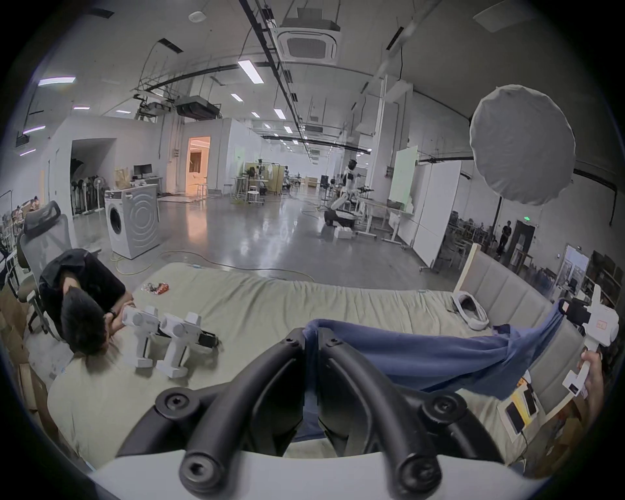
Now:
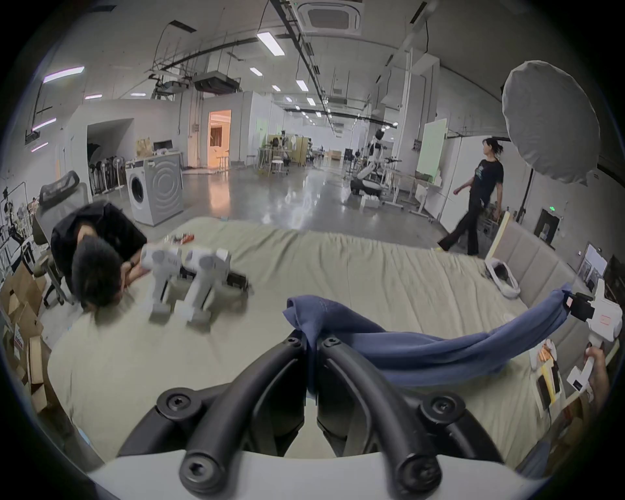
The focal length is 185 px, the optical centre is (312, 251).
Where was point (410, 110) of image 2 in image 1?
[383, 137]
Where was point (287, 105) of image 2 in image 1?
[265, 133]
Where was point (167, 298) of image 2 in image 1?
[149, 353]
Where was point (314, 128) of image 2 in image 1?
[292, 154]
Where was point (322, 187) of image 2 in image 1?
[298, 215]
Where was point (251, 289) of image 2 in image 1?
[221, 346]
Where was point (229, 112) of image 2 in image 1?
[208, 138]
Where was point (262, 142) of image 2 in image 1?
[239, 171]
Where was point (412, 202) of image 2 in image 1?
[385, 229]
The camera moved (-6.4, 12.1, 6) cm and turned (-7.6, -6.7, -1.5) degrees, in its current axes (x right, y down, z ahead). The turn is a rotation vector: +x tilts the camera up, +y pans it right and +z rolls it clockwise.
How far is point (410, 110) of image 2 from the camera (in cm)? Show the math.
Same point in image 1: (383, 137)
Lens distortion: too large to triangulate
Depth by eye ≈ 389.9 cm
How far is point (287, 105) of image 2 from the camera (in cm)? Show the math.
Same point in image 1: (265, 133)
Lens distortion: too large to triangulate
Depth by eye ≈ 560.8 cm
